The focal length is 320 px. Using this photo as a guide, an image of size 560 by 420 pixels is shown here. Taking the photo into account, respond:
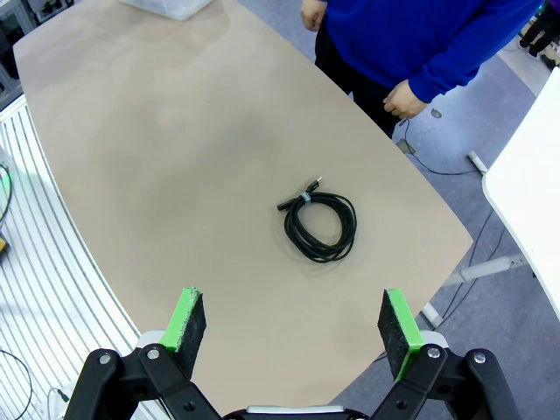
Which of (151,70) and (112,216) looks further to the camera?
(151,70)

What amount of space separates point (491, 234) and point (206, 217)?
1.838 metres

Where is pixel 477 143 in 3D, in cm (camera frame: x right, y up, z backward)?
(136.8, 51.6, -187.1)

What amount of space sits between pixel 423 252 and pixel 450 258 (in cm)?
6.8

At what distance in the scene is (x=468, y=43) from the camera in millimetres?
525

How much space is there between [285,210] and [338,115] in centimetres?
24.3

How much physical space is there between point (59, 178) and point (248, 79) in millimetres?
439

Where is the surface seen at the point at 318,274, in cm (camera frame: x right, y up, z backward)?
(6.2, -9.5, -52.2)

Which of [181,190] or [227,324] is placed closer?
[227,324]

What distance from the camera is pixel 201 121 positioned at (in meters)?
0.579

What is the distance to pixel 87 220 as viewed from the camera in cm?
48.9

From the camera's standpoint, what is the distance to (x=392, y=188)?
59.4cm

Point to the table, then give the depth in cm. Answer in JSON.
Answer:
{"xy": [210, 210], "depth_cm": 52.9}

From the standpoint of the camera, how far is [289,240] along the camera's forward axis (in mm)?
532

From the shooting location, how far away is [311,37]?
6.385 feet

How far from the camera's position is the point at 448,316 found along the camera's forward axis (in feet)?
4.724

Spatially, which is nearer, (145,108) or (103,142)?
(103,142)

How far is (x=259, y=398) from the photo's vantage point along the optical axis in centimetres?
44.4
